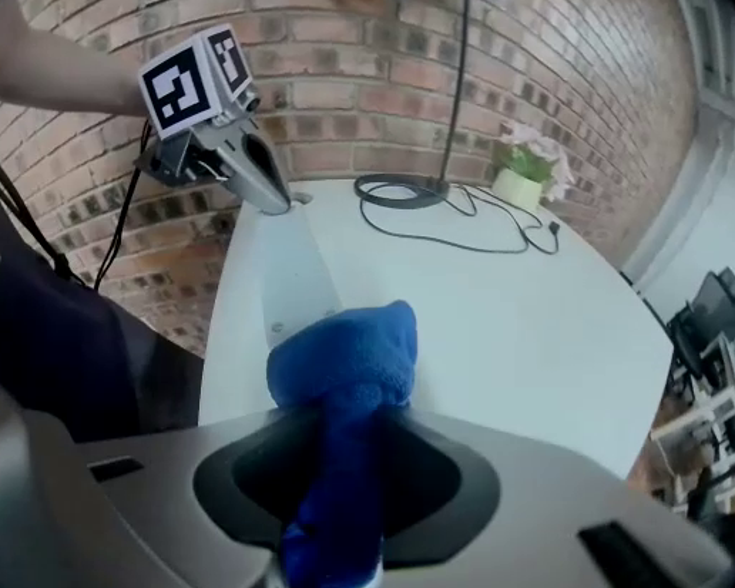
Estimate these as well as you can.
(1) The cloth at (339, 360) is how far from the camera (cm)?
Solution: 10.1 cm
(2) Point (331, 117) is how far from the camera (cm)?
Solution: 33.1 cm
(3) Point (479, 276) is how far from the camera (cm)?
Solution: 25.4 cm
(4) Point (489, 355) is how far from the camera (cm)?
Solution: 18.0 cm
